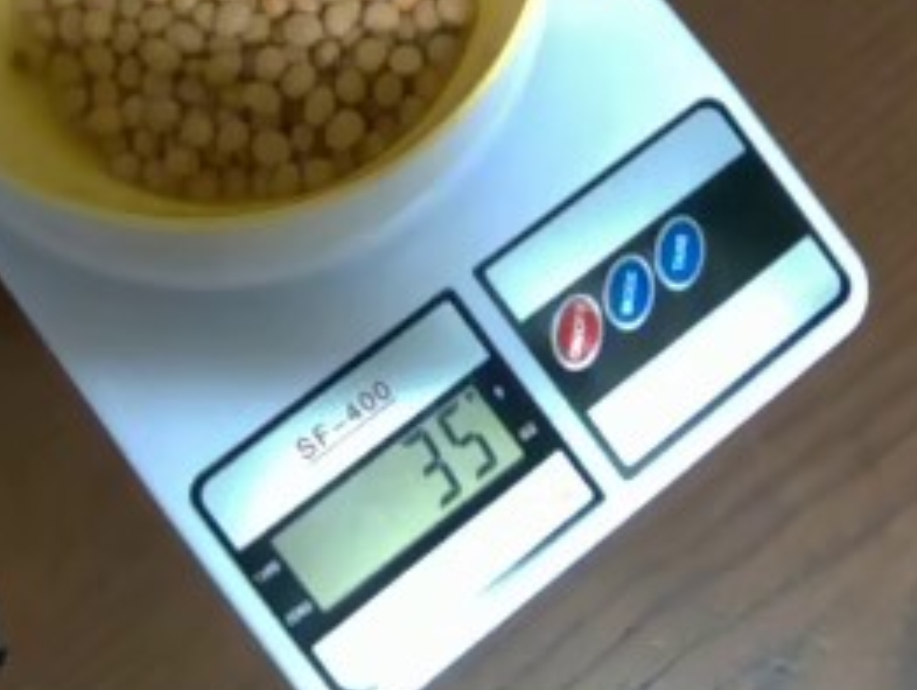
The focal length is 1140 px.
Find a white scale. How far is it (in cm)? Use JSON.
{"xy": [400, 422], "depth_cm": 23.6}
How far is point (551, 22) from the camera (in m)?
0.256
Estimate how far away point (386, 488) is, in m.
0.234
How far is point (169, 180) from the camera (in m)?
0.218
